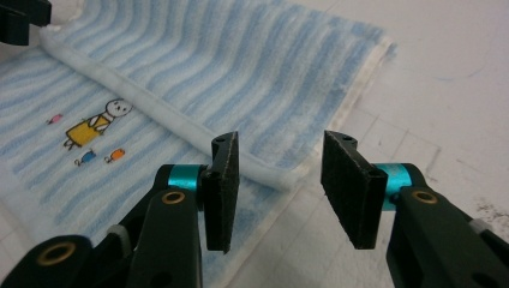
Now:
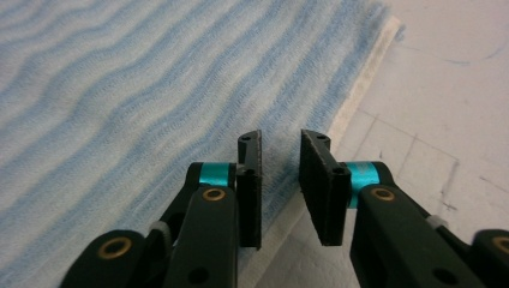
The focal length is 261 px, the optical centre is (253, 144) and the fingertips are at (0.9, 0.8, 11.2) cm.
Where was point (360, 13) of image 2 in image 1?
[354, 36]
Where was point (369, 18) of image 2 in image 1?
[362, 41]
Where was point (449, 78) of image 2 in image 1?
[435, 90]
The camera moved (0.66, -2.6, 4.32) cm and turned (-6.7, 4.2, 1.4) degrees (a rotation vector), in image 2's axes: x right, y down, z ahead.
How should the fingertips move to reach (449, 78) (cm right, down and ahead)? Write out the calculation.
Same point in image 1: (435, 90)
Lens distortion: small
With the camera's turn undone = (435, 90) rotated by (6.7, -4.2, -1.4) degrees = (411, 56)
Shift in x = 411 - 449 = -38 px
Pixels from centre = 411 - 253 = 158 px
Depth = (focal length · move right - pixels from centre · move ahead) / shift = (261 · 0.66 - 158 · 4.32) / (-38) = (172.26 - 682.56) / (-38) = -510.3 / (-38) = 13.4 cm
Right of the camera = (x - centre x) · depth / focal length = (449 - 253) · 13.4 / 261 = 10.1 cm
Down from the camera = (y - centre y) · depth / focal length = (78 - 144) · 13.4 / 261 = -3.4 cm
From the fingertips = (right, down, depth) - fingertips = (10.1, -3.4, 13.4) - (0.9, 0.8, 11.2) = (9.2, -4.2, 2.2) cm
Is that point where the fingertips would close? no
